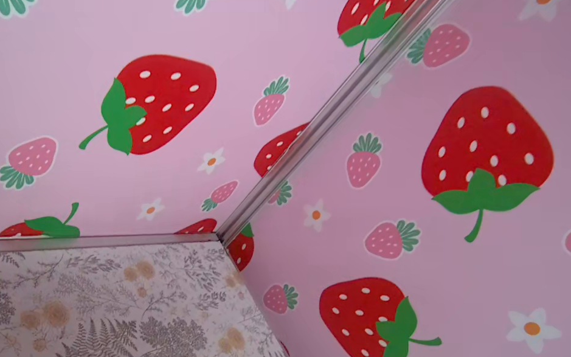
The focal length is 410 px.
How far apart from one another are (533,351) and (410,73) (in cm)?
46.8

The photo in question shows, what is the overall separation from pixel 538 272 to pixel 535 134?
0.627 ft

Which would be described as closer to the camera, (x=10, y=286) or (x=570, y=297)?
(x=10, y=286)

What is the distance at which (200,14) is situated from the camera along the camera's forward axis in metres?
0.56

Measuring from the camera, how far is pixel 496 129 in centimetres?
77.0

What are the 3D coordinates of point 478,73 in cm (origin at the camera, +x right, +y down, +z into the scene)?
(28.5, -14.2, 79.4)

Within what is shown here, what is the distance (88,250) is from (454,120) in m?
0.65

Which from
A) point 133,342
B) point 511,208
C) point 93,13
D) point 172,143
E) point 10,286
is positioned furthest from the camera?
point 511,208

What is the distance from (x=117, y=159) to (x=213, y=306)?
34.1 cm

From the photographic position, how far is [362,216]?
2.847ft

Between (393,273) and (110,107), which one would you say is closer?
(110,107)

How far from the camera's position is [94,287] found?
611 millimetres

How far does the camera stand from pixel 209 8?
561 millimetres

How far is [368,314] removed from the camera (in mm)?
838

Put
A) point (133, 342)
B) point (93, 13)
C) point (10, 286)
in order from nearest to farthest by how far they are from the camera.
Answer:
1. point (93, 13)
2. point (10, 286)
3. point (133, 342)

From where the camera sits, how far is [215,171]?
82.9 centimetres

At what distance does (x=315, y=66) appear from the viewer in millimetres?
794

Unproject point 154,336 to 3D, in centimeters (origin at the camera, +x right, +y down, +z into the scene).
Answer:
(-22.0, 24.9, 63.3)

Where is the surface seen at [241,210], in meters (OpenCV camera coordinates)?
(-0.112, 0.074, 0.995)

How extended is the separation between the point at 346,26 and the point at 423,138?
0.741 ft

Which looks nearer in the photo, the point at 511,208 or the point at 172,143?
the point at 172,143

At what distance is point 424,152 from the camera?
82.3 cm

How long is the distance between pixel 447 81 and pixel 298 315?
0.49 metres
